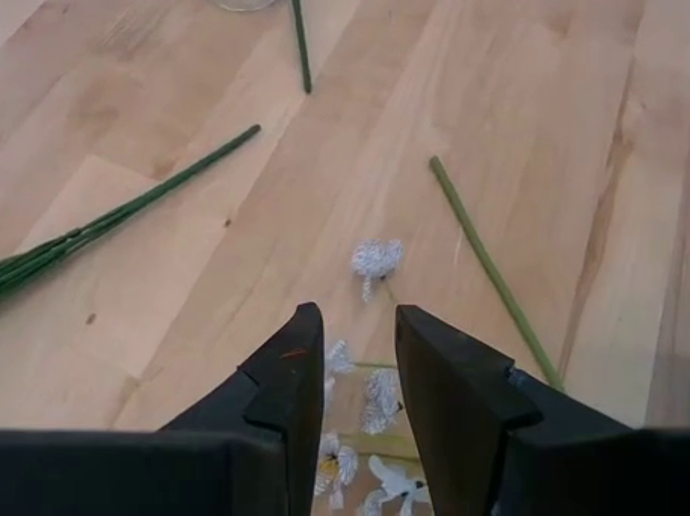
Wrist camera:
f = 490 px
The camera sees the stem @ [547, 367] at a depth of 251 millimeters.
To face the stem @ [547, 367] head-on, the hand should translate 111 millimeters right and 87 millimeters down.
